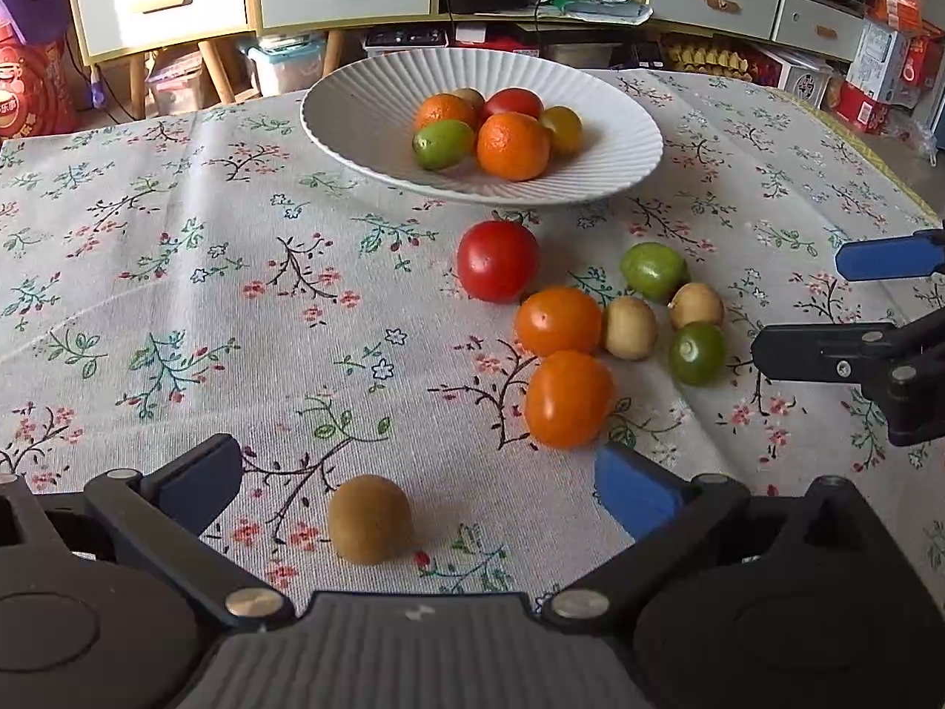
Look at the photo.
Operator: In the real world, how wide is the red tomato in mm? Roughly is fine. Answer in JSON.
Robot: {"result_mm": 36}
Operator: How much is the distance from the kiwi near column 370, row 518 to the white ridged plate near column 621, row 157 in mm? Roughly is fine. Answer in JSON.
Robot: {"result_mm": 231}
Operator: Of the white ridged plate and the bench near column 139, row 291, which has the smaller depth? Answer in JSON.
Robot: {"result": "bench"}
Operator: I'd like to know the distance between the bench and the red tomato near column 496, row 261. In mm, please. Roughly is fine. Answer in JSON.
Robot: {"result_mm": 168}
